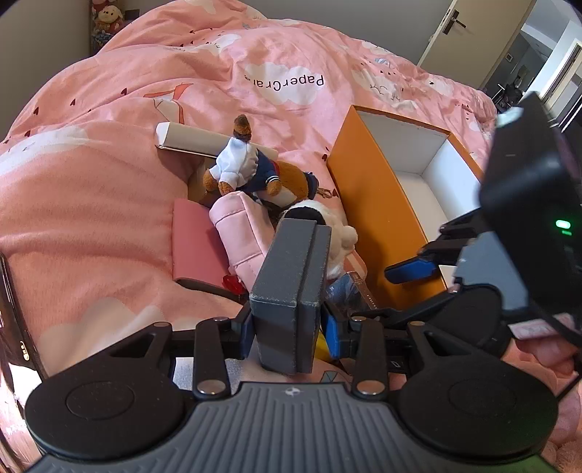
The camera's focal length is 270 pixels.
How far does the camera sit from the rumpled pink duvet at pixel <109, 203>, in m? 0.173m
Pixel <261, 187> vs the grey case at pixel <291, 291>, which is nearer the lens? the grey case at pixel <291, 291>
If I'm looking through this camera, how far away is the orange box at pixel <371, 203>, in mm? 296mm
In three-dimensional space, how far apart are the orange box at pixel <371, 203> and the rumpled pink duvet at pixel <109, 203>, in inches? 10.3in
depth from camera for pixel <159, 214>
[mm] 221mm
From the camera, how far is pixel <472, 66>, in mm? 1358mm
